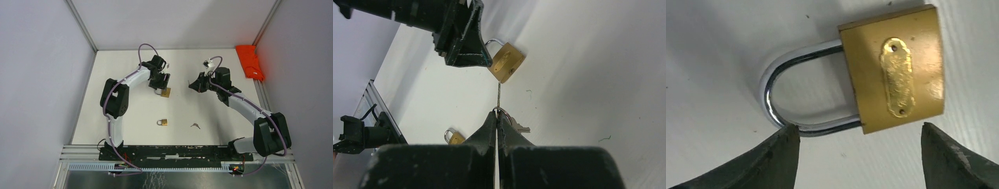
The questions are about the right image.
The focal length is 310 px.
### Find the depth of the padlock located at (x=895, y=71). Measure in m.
0.154 meters.

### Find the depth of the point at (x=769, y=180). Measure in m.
0.102 meters.

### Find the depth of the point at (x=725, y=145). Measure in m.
0.188 meters.

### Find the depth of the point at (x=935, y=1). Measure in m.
0.154 meters.

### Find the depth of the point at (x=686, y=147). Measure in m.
0.186 meters.

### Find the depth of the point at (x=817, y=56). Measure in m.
0.158 meters.

